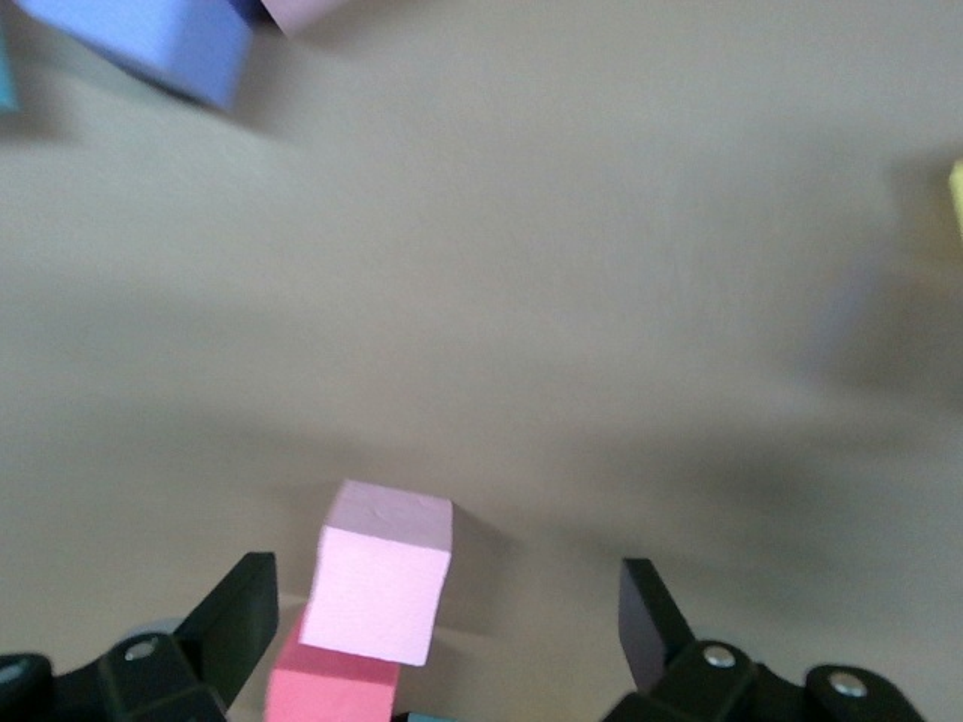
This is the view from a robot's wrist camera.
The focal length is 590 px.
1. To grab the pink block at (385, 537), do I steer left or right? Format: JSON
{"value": "left"}
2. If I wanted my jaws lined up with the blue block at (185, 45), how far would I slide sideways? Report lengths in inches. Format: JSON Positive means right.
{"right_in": -4.6}
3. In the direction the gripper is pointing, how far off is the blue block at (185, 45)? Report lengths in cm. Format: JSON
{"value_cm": 9.9}
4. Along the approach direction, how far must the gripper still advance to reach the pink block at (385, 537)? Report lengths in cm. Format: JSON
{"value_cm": 10.0}
